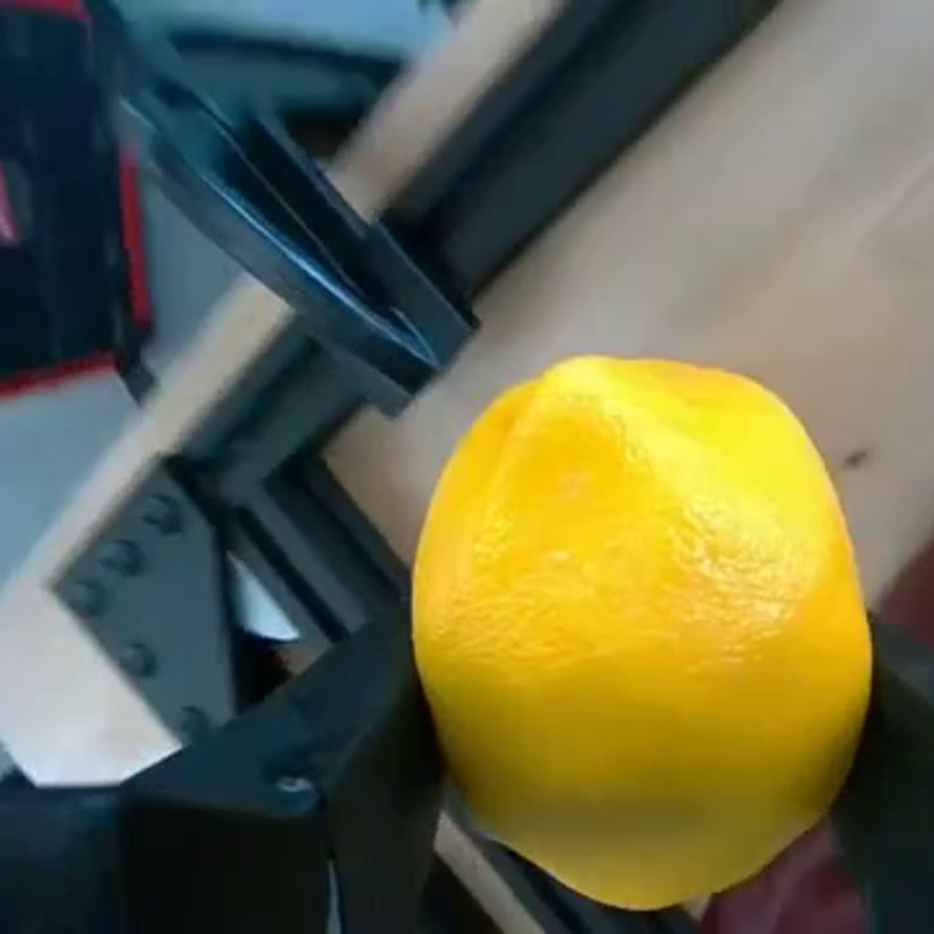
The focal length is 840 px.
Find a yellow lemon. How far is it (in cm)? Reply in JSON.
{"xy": [639, 618], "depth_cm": 7.2}
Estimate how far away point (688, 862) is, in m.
0.080
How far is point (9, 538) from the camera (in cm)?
168.8
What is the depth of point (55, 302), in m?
1.072
